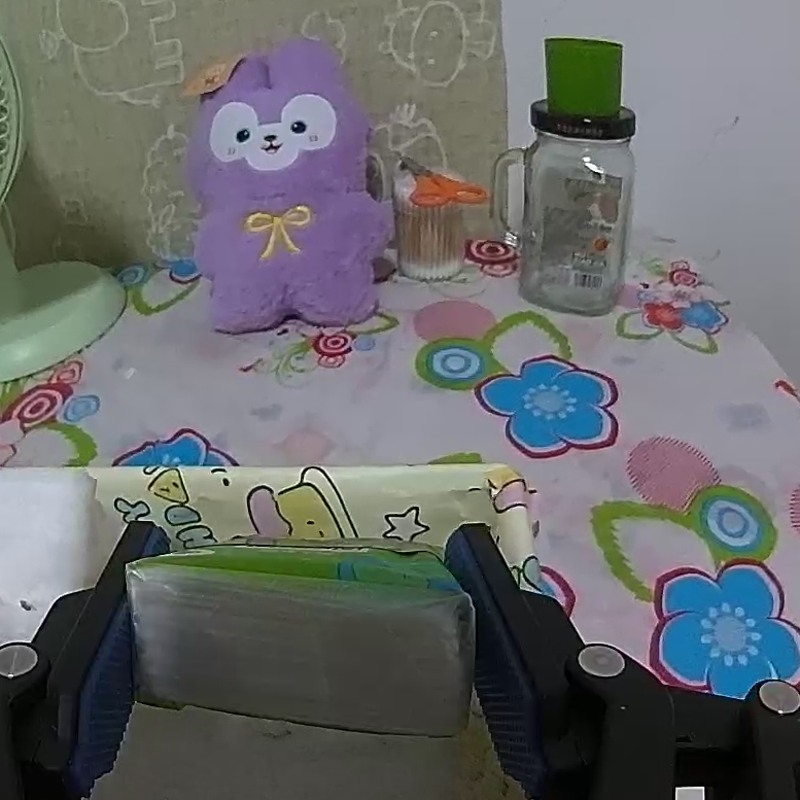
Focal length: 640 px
the purple plush toy physical width (mm): 122
